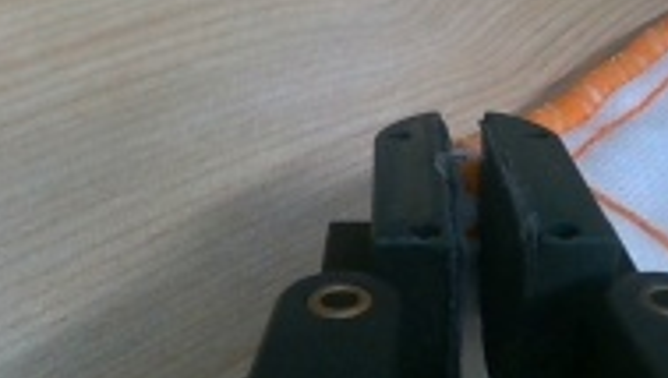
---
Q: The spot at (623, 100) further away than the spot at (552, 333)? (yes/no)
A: yes
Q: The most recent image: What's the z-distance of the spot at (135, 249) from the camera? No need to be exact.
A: 122 mm
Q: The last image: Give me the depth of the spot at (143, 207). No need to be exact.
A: 125 mm
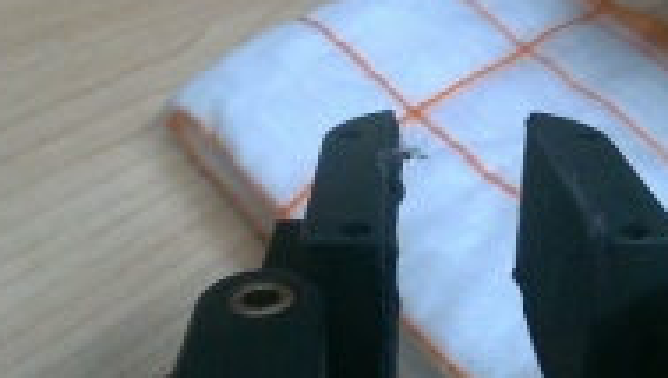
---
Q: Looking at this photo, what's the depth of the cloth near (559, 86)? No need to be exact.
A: 208 mm
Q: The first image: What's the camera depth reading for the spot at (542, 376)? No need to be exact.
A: 78 mm
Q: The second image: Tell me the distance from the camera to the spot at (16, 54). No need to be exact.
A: 204 mm
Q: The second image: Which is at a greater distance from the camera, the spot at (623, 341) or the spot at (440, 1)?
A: the spot at (440, 1)
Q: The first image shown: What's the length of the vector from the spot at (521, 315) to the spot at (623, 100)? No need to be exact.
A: 67 mm
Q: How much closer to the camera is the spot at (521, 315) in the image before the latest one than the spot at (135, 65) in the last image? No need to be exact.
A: 132 mm
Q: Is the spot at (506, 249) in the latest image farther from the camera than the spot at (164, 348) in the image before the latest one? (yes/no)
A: yes
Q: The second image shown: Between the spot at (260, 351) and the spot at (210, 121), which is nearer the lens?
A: the spot at (260, 351)
